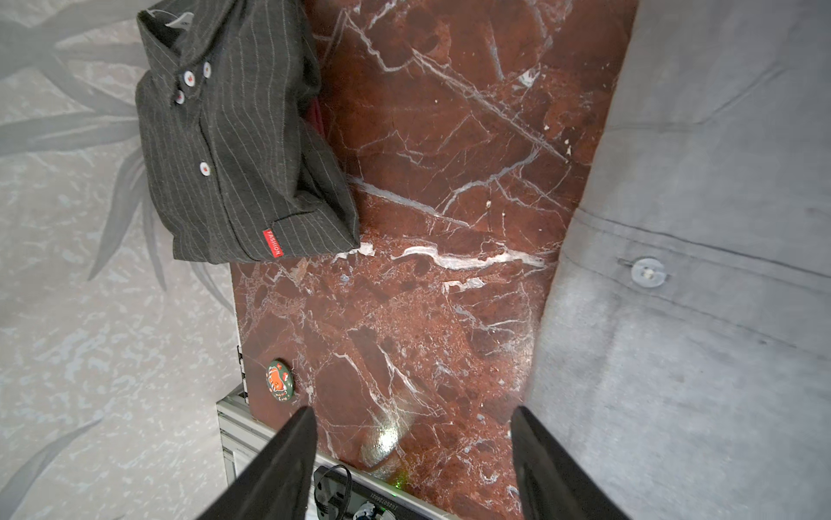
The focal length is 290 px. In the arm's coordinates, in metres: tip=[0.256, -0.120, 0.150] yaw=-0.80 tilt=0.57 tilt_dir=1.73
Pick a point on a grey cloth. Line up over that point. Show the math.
Grey cloth: at (679, 391)
Going straight down, the gripper lands at: (499, 303)
Gap right in the picture ~ 0.088 m
Gap up in the picture ~ -0.005 m
Picture right, in the arm's axes = (cos(yaw), sin(yaw)) = (cos(-0.80), sin(-0.80)) = (0.697, -0.717)
Picture up, in the arm's axes = (-sin(yaw), cos(yaw)) = (0.717, 0.697)
Move = gap right * picture right + gap up * picture up = 0.088 * (0.697, -0.717) + (-0.005) * (0.717, 0.697) = (0.058, -0.067) m
Target = tip + move = (0.256, -0.120) + (0.058, -0.067) = (0.314, -0.187) m
Length of the move = sqrt(0.058**2 + (-0.067)**2) = 0.089 m
Already lined up (within 0.02 m)? 0.089 >= 0.02, so no
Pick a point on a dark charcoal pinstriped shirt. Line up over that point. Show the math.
Dark charcoal pinstriped shirt: at (252, 199)
Going straight down, the gripper lands at: (499, 303)
Gap right in the picture ~ -0.205 m
Gap up in the picture ~ 0.075 m
Picture right, in the arm's axes = (cos(yaw), sin(yaw)) = (cos(-0.80), sin(-0.80)) = (0.697, -0.717)
Picture up, in the arm's axes = (-sin(yaw), cos(yaw)) = (0.717, 0.697)
Move = gap right * picture right + gap up * picture up = -0.205 * (0.697, -0.717) + 0.075 * (0.717, 0.697) = (-0.089, 0.199) m
Target = tip + move = (0.256, -0.120) + (-0.089, 0.199) = (0.167, 0.079) m
Length of the move = sqrt((-0.089)**2 + 0.199**2) = 0.218 m
Already lined up (within 0.02 m)? 0.218 >= 0.02, so no
